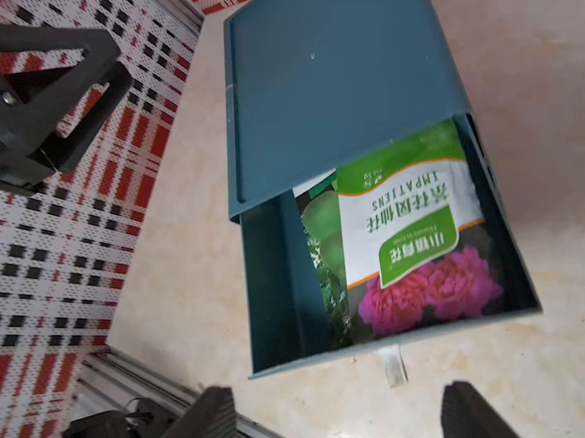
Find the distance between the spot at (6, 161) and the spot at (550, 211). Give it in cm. Best guess: 44 cm.
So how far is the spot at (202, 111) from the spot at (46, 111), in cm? Around 58 cm, point to point.
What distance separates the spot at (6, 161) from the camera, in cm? Looks like 21 cm.
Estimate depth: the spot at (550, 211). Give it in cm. The depth is 33 cm.
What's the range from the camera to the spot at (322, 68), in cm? 27 cm.
